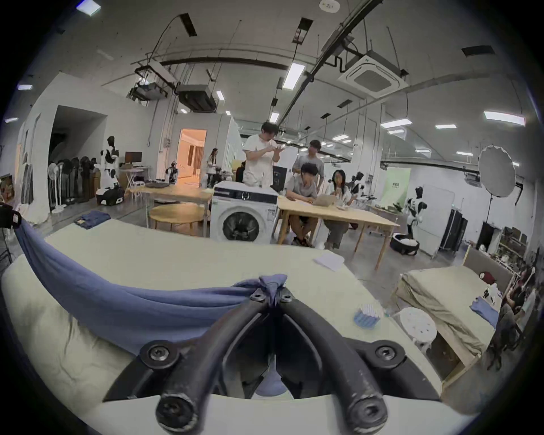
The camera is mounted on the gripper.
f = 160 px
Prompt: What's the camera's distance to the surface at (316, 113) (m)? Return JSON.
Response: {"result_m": 7.84}

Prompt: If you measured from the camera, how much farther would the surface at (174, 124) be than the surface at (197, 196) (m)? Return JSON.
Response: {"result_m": 3.54}

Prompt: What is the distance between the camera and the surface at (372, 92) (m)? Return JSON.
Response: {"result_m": 2.25}

